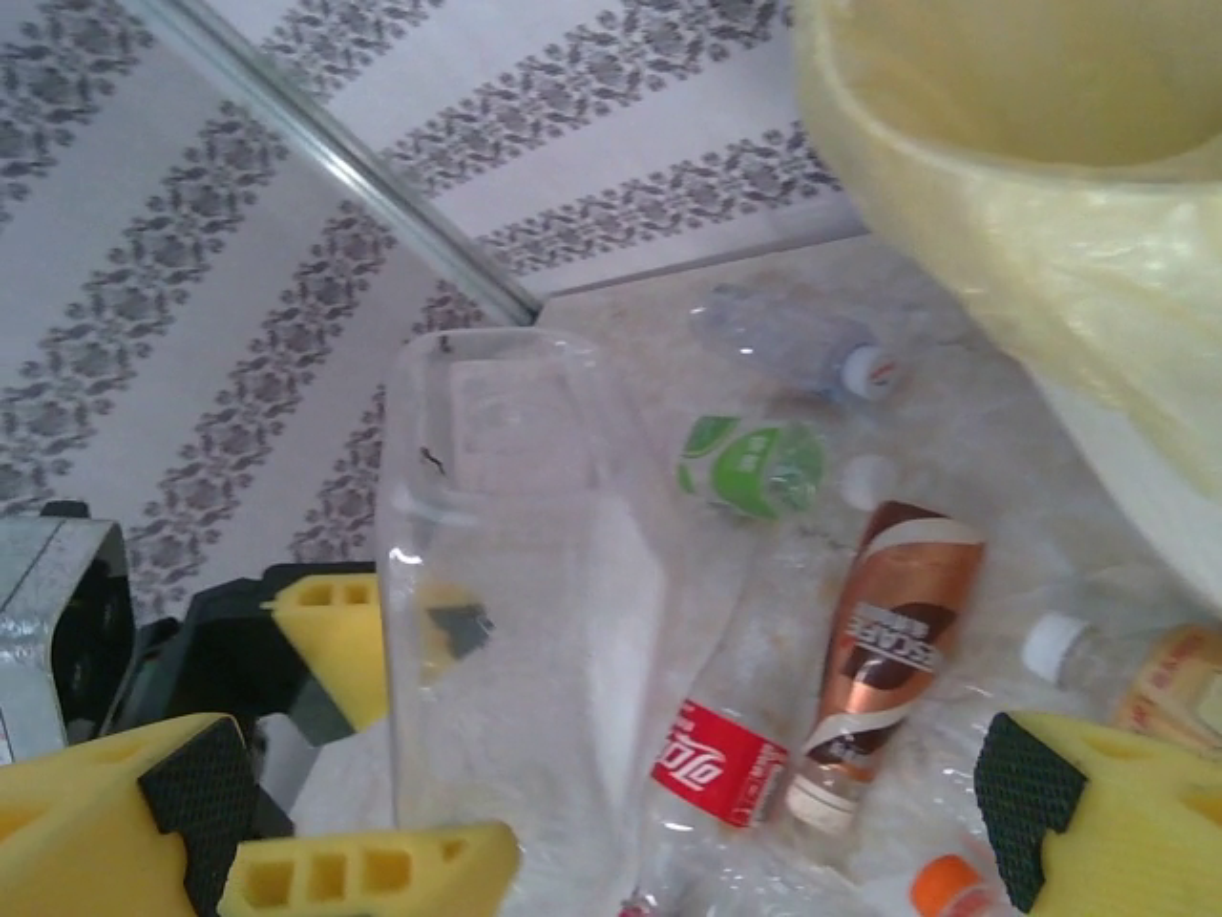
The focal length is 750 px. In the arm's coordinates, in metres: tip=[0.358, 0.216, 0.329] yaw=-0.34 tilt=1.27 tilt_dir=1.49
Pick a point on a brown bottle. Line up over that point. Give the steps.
Brown bottle: at (888, 652)
Spot straight below the gripper: below the picture
Offset right in the picture ≈ -0.045 m
Offset up in the picture ≈ 0.135 m
Picture right, in the arm's axes = (cos(yaw), sin(yaw)) = (cos(-0.34), sin(-0.34)) = (0.943, -0.333)
Picture up, in the arm's axes = (-sin(yaw), cos(yaw)) = (0.333, 0.943)
Move = offset right · picture right + offset up · picture up = -0.045 · (0.943, -0.333) + 0.135 · (0.333, 0.943) = (0.003, 0.142) m
Target = tip + move = (0.358, 0.216) + (0.003, 0.142) = (0.361, 0.358) m
Distance to move = √(0.003² + 0.142²) = 0.142 m
Lined up before the move (within 0.02 m)? 0.142 ≥ 0.02, so no
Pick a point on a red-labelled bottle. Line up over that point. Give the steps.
Red-labelled bottle: at (716, 767)
Spot straight below the gripper: below the picture
Offset right in the picture ≈ -0.144 m
Offset up in the picture ≈ 0.103 m
Picture right, in the arm's axes = (cos(yaw), sin(yaw)) = (cos(-0.34), sin(-0.34)) = (0.943, -0.333)
Picture up, in the arm's axes = (-sin(yaw), cos(yaw)) = (0.333, 0.943)
Move = offset right · picture right + offset up · picture up = -0.144 · (0.943, -0.333) + 0.103 · (0.333, 0.943) = (-0.101, 0.145) m
Target = tip + move = (0.358, 0.216) + (-0.101, 0.145) = (0.257, 0.361) m
Distance to move = √((-0.101)² + 0.145²) = 0.177 m
Lined up before the move (within 0.02 m)? 0.177 ≥ 0.02, so no
